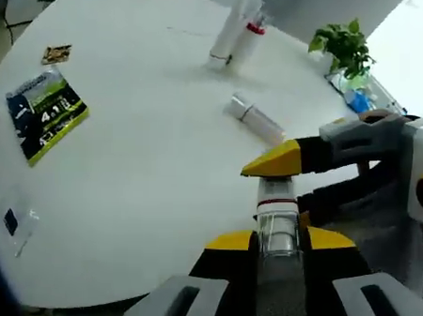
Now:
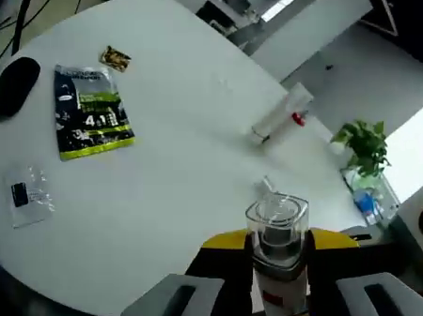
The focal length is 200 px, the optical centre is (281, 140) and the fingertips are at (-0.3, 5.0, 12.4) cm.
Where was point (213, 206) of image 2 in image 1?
[183, 141]
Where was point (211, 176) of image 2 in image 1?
[174, 113]
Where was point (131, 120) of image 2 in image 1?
[82, 96]
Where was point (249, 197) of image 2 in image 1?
[222, 120]
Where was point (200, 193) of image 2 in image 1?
[166, 133]
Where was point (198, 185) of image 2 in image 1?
[162, 126]
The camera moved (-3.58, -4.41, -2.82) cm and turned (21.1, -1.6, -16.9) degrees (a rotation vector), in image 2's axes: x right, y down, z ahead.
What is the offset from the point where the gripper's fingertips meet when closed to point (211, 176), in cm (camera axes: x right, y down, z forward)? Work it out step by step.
Same point in image 1: (174, 113)
Lens distortion: too large to triangulate
Depth by eye ≈ 30.4 cm
Right of the camera ≈ -11.4 cm
Down from the camera ≈ 5.9 cm
Offset = (right, down, depth) − fingertips = (-11.4, 5.9, 30.4) − (-0.3, 5.0, 12.4) = (-11.1, 0.9, 18.0) cm
Between the fingers? no
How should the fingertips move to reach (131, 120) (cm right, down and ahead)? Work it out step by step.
Same point in image 1: (82, 96)
Lens distortion: too large to triangulate
Depth by eye ≈ 22.8 cm
Right of the camera ≈ -21.8 cm
Down from the camera ≈ -2.9 cm
Offset = (right, down, depth) − fingertips = (-21.8, -2.9, 22.8) − (-0.3, 5.0, 12.4) = (-21.5, -7.9, 10.4) cm
Between the fingers? no
